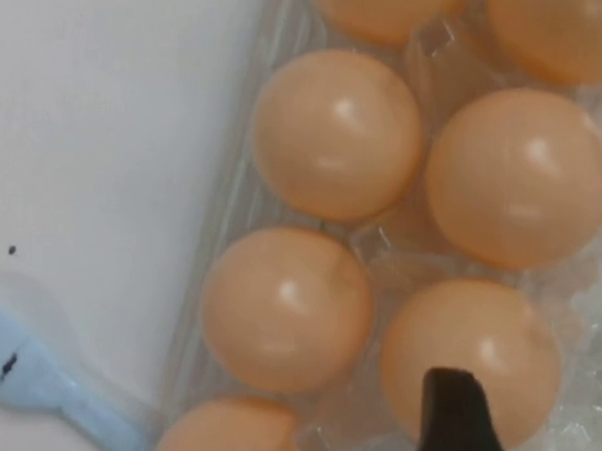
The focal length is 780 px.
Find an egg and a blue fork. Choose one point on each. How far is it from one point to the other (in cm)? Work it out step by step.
Egg: pixel (520, 174), depth: about 17.2 cm
Blue fork: pixel (13, 367), depth: about 26.1 cm
Difference in the image plane: about 15.7 cm
Depth difference = 26.1 - 17.2 = 8.9 cm
Distance = sqrt(difference in the image plane^2 + depth difference^2) = sqrt(15.7^2 + 8.9^2) = 18.0 cm
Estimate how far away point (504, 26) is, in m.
0.19
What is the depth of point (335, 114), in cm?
18.8
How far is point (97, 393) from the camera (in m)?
0.26
